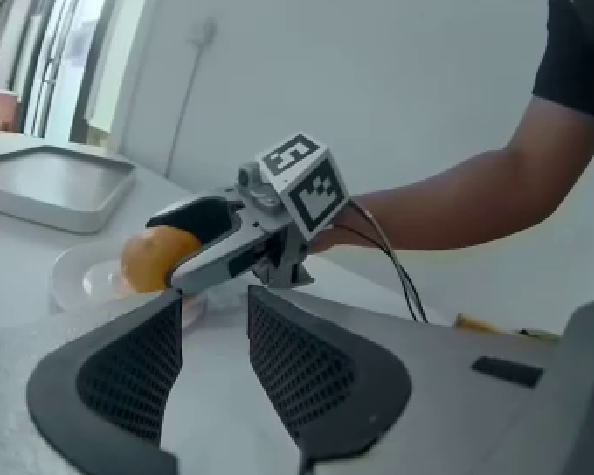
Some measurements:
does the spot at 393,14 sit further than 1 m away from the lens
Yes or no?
no
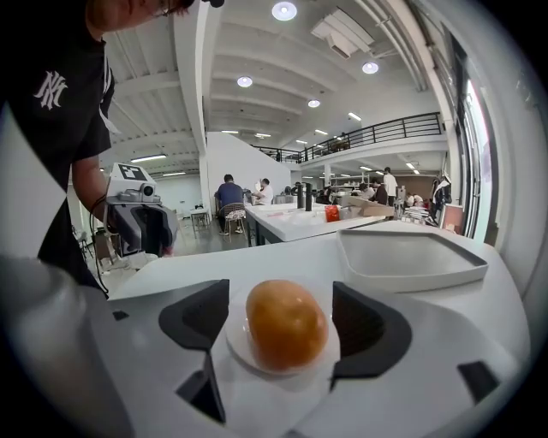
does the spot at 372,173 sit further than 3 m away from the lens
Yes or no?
yes
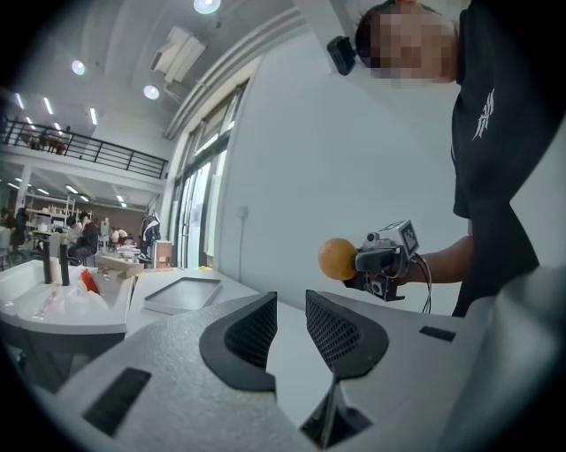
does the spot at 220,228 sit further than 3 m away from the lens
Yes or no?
no
